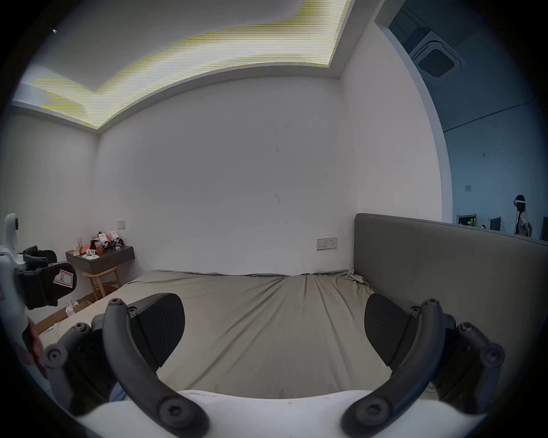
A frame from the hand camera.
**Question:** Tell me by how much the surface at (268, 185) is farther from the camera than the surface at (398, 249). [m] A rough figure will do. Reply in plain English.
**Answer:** I'd say 0.6 meters.

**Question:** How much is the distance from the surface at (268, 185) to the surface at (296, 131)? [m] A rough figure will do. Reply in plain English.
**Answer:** Somewhere around 0.5 meters.

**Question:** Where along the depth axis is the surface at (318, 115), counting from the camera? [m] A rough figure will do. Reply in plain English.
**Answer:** About 1.2 meters.

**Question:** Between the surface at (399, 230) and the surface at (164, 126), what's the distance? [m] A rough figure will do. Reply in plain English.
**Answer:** I get 2.1 meters.

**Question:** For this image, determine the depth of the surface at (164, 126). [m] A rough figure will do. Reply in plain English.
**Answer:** About 1.2 meters.

